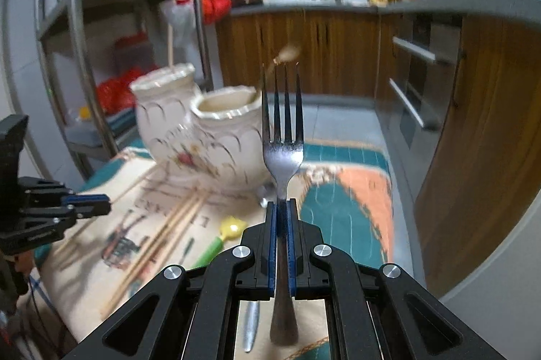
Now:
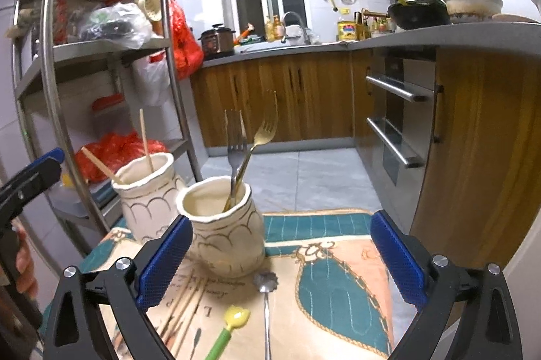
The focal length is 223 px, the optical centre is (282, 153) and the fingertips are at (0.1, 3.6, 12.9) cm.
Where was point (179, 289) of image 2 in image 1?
[179, 199]
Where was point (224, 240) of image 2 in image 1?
[234, 142]
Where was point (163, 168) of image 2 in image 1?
[184, 72]
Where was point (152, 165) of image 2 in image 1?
[174, 70]
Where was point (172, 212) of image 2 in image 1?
[186, 115]
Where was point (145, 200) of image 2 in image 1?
[161, 101]
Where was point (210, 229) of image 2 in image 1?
[222, 129]
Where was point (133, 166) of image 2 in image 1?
[153, 73]
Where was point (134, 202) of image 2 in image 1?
[150, 103]
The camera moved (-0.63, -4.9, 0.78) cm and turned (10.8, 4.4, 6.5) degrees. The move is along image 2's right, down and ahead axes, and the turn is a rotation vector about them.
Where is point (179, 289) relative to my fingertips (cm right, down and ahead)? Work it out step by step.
In image 1: (179, 199)
Lens distortion: too large to triangulate
Depth by eye ≈ 20.8 cm
Right of the camera ≈ -12.3 cm
Down from the camera ≈ 16.2 cm
Offset = (right, down, depth) - fingertips = (-12.3, 16.2, 20.8) - (0.1, 3.6, 12.9) = (-12.4, 12.6, 7.9) cm
Between the fingers? no
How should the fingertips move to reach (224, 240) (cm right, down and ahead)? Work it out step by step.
In image 1: (234, 142)
Lens distortion: too large to triangulate
Depth by eye ≈ 19.3 cm
Right of the camera ≈ -5.5 cm
Down from the camera ≈ 8.2 cm
Offset = (right, down, depth) - fingertips = (-5.5, 8.2, 19.3) - (0.1, 3.6, 12.9) = (-5.6, 4.6, 6.4) cm
Between the fingers? no
